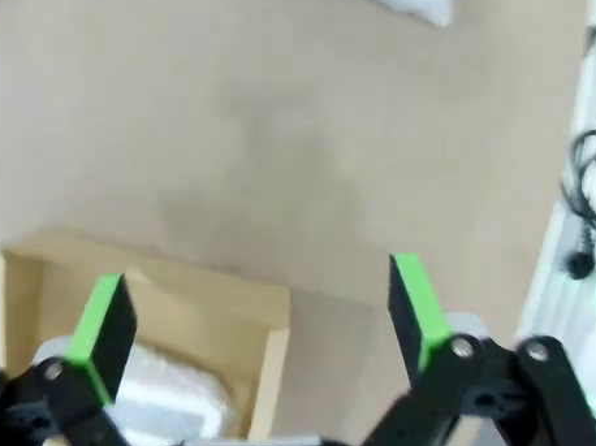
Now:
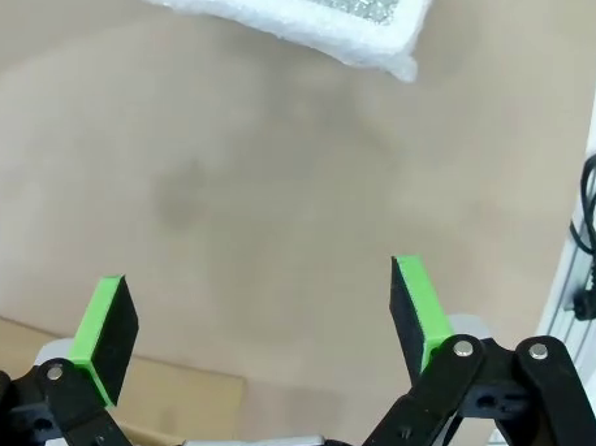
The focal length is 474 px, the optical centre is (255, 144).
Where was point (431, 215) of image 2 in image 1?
[457, 139]
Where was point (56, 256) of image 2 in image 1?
[128, 163]
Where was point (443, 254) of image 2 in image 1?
[466, 174]
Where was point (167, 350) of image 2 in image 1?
[222, 256]
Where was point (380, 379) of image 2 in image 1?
hidden
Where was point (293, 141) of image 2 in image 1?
[351, 69]
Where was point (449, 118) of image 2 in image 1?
[472, 63]
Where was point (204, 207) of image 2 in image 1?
[273, 120]
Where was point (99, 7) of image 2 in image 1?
out of view
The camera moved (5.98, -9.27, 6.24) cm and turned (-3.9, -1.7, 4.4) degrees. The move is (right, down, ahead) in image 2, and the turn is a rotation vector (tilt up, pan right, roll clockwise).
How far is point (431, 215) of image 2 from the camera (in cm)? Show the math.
Same point in image 1: (457, 139)
Lens distortion: too large to triangulate
Depth by eye ≈ 31.4 cm
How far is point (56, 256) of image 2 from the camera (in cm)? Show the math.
Same point in image 1: (128, 163)
Lens distortion: too large to triangulate
Depth by eye ≈ 35.0 cm
